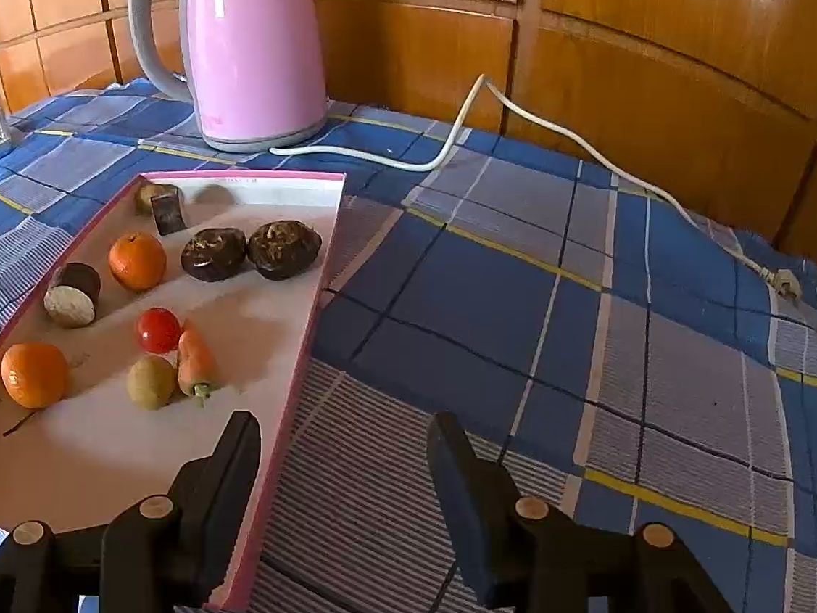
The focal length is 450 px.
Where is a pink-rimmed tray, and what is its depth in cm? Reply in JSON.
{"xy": [88, 455], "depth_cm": 18.8}
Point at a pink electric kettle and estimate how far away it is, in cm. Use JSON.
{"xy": [249, 36], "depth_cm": 35.6}
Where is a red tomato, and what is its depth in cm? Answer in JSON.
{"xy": [156, 328], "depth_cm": 22.5}
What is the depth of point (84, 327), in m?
0.253
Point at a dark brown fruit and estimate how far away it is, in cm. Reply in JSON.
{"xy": [281, 249], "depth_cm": 27.0}
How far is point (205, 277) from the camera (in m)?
0.275
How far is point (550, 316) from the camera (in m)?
0.270
